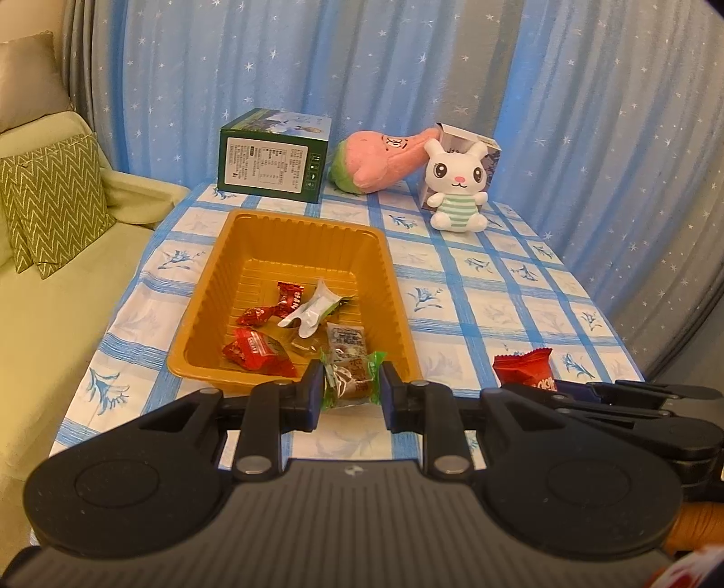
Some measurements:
the spot at (580, 57) distance to camera (centimeters): 59.8
the spot at (393, 179) distance to camera (centimeters): 70.7
the spot at (367, 139) distance to camera (centimeters): 67.5
the spot at (188, 102) distance to camera (centimeters): 93.1
the spot at (440, 291) distance to camera (centimeters): 50.4
the spot at (269, 40) distance to camera (centimeters): 74.1
the spot at (337, 129) camera range (centimeters): 89.5
the spot at (440, 291) ↔ the spot at (269, 40) distance (centimeters): 82.2
